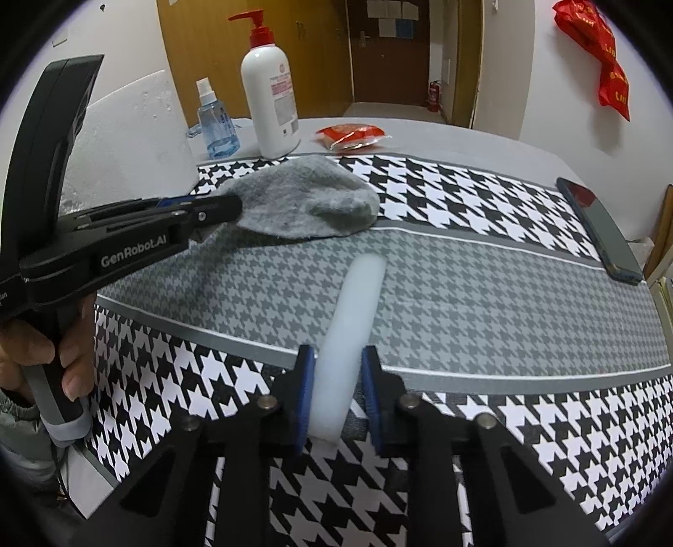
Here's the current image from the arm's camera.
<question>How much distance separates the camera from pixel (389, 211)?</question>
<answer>20.3 cm.</answer>
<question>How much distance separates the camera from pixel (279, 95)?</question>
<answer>22.9 cm.</answer>
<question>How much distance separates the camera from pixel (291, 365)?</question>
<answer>13.3 cm.</answer>
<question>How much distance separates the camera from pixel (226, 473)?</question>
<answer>4.4 cm.</answer>
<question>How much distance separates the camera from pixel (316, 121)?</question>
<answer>36.7 cm.</answer>
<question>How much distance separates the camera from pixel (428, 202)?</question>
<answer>20.8 cm.</answer>
